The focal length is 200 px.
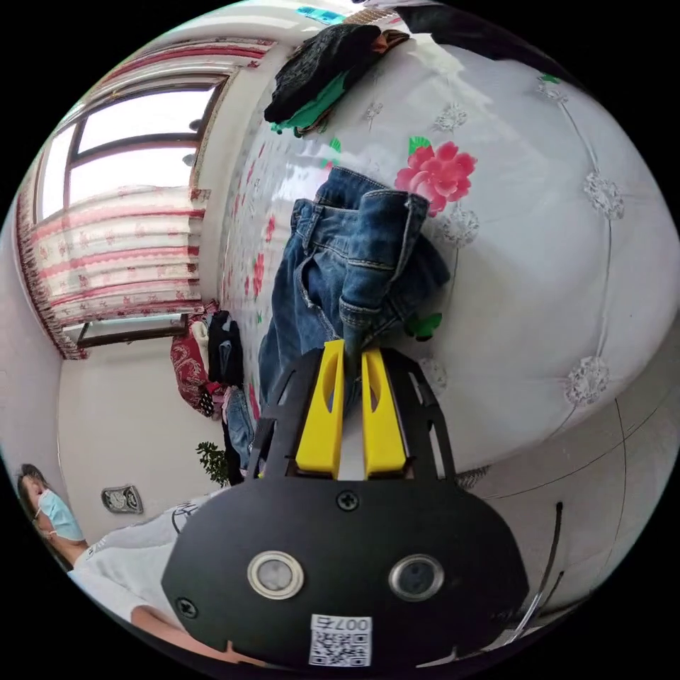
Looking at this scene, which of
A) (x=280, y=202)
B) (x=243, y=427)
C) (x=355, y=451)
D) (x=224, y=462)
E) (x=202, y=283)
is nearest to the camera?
(x=355, y=451)

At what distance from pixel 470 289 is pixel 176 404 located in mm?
2705

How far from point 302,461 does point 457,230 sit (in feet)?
0.571

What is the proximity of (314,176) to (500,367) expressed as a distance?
0.390 metres

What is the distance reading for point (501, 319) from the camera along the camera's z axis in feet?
0.350

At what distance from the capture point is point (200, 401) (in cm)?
183.3

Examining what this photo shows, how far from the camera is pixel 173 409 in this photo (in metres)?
1.748

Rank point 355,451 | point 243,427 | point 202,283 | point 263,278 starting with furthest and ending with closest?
1. point 202,283
2. point 243,427
3. point 263,278
4. point 355,451

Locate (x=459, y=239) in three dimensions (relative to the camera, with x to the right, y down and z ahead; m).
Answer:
(0.089, -0.082, 0.121)

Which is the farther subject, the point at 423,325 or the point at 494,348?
the point at 423,325

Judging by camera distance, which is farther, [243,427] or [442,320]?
[243,427]

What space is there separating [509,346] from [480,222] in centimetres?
9.0

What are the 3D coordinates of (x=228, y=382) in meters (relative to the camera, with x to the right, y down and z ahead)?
(-0.643, 0.192, 1.021)

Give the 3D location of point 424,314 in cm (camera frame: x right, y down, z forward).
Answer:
(6.8, -2.7, 15.4)

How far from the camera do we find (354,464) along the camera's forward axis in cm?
25.5

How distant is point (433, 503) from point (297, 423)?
2.15 inches

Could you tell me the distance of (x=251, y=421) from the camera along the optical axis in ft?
3.340

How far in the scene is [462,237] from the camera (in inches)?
4.69

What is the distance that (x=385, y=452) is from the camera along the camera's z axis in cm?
6.2

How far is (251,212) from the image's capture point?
0.693 meters

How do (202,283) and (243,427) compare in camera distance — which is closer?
(243,427)

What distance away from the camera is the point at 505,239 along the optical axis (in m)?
0.094

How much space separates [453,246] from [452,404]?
12.3 cm
